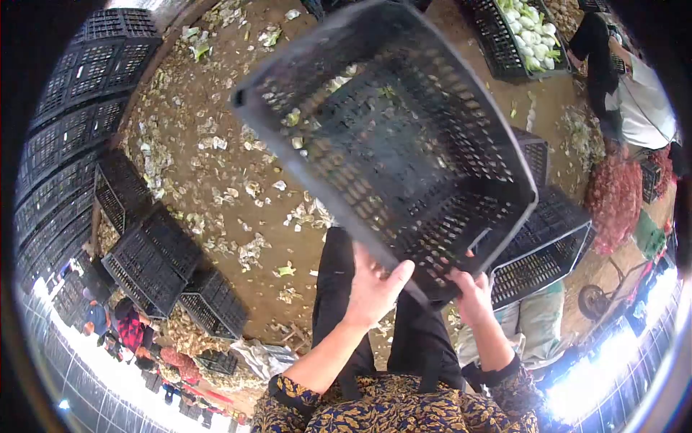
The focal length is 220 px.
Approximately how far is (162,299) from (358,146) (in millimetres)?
1161

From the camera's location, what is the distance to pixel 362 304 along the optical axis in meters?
0.285

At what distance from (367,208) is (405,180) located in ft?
0.345

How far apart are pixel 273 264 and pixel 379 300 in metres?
0.933

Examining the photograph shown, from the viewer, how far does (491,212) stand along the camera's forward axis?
387mm

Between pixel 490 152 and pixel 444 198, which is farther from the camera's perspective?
pixel 444 198

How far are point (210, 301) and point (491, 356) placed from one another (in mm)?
1324

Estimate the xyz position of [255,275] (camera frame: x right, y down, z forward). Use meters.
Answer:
(-0.553, 0.252, 1.138)

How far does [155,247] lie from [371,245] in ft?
3.663

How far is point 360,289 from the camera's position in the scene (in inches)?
11.74

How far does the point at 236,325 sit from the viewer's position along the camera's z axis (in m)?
1.209

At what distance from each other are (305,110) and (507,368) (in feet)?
2.022

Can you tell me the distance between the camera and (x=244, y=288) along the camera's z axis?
1.191 metres

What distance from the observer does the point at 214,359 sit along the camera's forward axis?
5.804 ft

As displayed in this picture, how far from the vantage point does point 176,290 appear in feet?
2.817

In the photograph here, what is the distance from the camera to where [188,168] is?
0.799m

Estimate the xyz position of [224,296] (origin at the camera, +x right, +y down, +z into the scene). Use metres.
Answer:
(-0.788, 0.402, 1.138)

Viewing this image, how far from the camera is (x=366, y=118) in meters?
0.425

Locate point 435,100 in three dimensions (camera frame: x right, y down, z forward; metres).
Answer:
(0.157, -0.252, 0.358)
